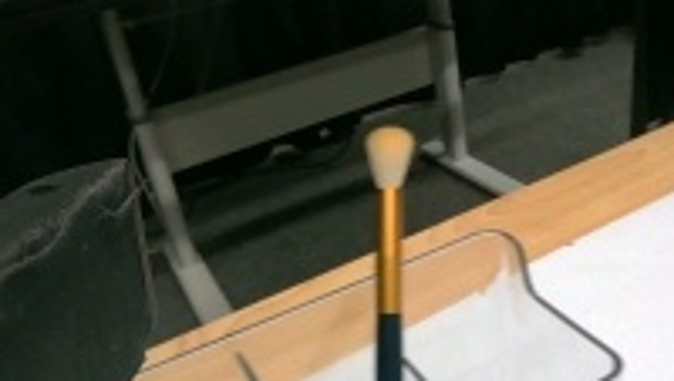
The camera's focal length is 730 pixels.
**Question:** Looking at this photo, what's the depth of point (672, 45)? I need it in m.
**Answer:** Looks like 1.46 metres.

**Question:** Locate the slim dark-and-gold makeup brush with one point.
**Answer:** (385, 308)

